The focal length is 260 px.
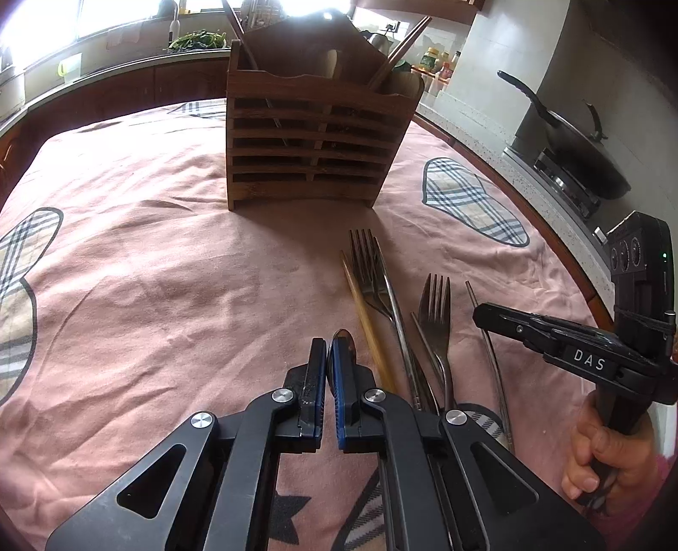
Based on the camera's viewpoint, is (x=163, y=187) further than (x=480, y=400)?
Yes

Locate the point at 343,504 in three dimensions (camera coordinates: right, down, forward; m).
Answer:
(0.004, 0.114, 0.094)

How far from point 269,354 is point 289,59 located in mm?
221

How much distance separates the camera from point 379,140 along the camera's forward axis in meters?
0.195

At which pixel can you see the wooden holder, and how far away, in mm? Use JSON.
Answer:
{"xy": [313, 142], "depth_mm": 181}

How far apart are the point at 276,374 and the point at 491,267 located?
23.8cm

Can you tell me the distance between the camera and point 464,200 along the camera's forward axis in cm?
32.8

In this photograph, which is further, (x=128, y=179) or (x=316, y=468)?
(x=128, y=179)

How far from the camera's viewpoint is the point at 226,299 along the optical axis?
149 mm

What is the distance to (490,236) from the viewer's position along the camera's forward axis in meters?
0.287

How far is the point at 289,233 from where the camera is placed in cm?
19.9

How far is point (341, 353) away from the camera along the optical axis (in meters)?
0.102

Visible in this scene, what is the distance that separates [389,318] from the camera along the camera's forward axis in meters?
0.174

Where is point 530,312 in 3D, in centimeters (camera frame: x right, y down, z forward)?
(19.4, 3.6, 21.3)

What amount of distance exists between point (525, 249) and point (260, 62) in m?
0.365

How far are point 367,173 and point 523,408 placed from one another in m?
0.240

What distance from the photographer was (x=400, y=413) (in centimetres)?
6.8

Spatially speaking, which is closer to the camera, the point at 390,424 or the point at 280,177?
the point at 390,424
